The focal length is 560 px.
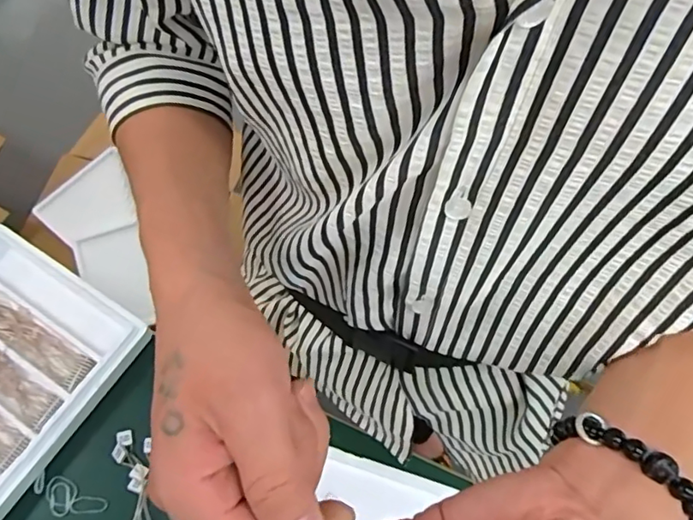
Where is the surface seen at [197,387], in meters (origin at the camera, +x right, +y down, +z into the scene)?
(-0.057, 0.048, 0.206)

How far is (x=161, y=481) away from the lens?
0.204 meters

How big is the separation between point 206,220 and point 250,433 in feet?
0.381

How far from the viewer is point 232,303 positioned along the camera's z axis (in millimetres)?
227

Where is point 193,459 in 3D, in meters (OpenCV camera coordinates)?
(-0.058, 0.074, 0.204)

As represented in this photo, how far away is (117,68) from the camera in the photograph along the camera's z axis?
33.5 centimetres

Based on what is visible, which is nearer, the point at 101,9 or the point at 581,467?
the point at 581,467

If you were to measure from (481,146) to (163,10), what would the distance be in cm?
20.0

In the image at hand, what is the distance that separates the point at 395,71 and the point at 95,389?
52.8cm

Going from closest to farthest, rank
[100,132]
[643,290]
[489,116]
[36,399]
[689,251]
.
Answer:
[489,116], [689,251], [643,290], [36,399], [100,132]

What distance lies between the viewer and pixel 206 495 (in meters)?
0.205

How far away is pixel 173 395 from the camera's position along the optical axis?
211mm

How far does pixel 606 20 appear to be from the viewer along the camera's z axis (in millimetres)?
170

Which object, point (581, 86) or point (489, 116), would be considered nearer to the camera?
point (581, 86)

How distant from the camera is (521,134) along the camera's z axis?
0.687 ft

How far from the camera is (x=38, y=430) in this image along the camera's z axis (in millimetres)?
564

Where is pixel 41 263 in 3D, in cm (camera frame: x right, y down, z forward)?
(-37.3, 0.4, 65.4)

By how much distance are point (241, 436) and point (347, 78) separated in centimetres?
13.9

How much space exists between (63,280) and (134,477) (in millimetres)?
245

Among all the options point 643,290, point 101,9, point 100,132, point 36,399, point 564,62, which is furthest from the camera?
point 100,132

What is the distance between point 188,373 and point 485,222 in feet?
0.472

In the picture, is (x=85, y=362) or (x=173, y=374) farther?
(x=85, y=362)

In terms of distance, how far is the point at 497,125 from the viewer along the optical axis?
8.22 inches
